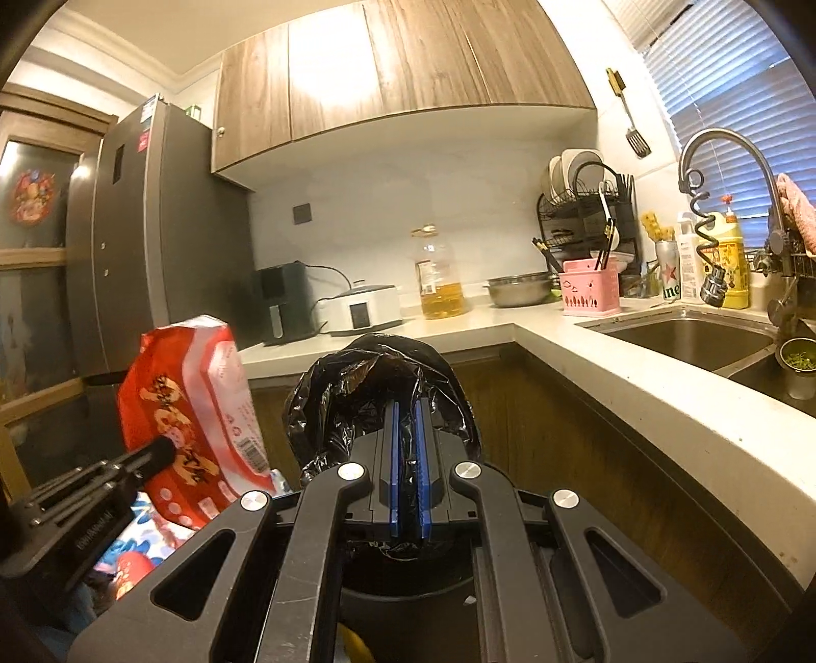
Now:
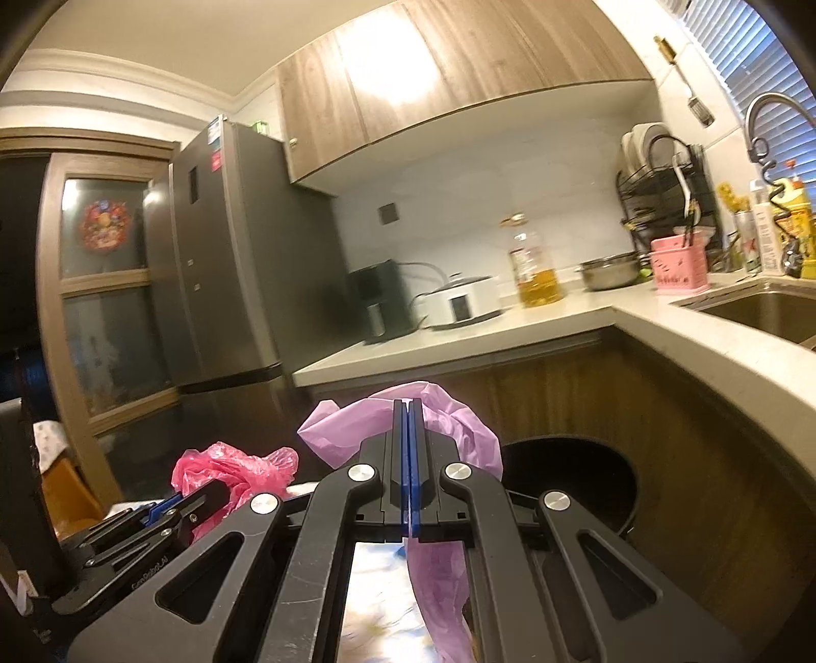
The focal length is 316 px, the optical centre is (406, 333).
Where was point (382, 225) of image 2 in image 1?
[294, 225]
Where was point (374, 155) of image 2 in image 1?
[295, 153]
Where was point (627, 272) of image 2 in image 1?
[536, 291]
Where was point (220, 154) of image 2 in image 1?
[148, 134]
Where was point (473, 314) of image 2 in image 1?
[372, 322]
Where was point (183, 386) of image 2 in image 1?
[87, 377]
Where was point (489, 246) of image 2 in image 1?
[398, 255]
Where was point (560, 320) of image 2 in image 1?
[458, 334]
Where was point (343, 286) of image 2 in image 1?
[248, 284]
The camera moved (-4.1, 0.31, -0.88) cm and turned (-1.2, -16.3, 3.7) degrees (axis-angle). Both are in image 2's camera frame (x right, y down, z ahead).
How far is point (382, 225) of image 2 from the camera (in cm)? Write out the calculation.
Match in image 1: (294, 225)
Lens distortion: too large to triangulate
Depth ≈ 140.6 cm
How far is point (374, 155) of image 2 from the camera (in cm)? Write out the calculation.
Match in image 1: (295, 153)
Lens distortion: too large to triangulate
Depth ≈ 110.7 cm
